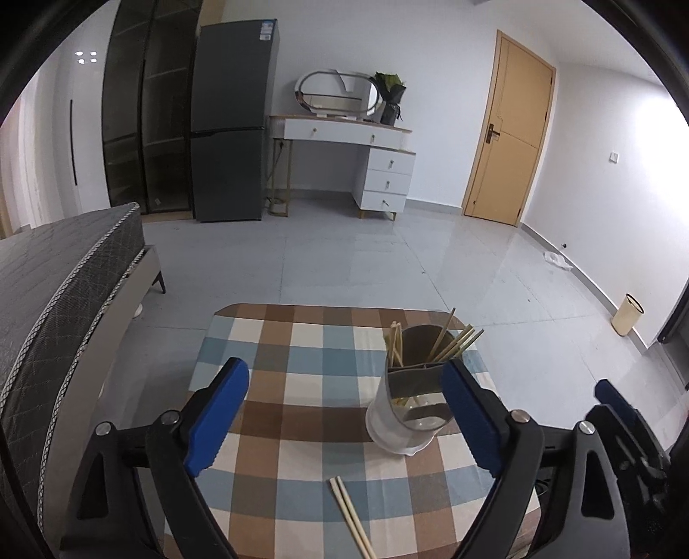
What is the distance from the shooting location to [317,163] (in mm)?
2015

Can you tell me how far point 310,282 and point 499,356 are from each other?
3.078 ft

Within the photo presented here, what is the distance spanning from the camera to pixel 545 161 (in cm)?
207.4

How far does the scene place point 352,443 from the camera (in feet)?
1.175

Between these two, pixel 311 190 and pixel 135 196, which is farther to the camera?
pixel 311 190

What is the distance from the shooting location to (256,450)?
327mm

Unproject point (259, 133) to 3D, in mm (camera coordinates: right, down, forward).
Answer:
(-505, -965, 1329)

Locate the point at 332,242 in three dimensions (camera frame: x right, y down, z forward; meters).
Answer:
(-0.068, -0.310, 1.589)

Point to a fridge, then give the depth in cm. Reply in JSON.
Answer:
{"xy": [231, 129], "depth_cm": 127.1}

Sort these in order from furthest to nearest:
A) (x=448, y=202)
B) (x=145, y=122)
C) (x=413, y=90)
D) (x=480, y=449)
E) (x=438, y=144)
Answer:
(x=448, y=202) → (x=438, y=144) → (x=413, y=90) → (x=145, y=122) → (x=480, y=449)

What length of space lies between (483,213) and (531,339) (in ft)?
6.152

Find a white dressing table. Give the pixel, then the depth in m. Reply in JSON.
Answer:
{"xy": [345, 129], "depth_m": 1.441}

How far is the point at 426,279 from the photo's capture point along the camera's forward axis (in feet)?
4.624

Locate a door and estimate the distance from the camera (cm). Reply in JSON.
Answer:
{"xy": [513, 129], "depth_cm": 190.9}

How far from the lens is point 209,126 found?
1217 millimetres

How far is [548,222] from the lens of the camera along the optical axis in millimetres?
2226

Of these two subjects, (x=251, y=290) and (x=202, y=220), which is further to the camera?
(x=202, y=220)

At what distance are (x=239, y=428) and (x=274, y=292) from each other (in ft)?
2.774

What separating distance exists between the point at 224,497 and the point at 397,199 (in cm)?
194.1

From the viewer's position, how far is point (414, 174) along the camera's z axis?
7.145 feet

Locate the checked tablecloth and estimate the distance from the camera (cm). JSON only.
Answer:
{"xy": [302, 344], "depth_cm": 50.2}

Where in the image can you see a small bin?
(627, 314)
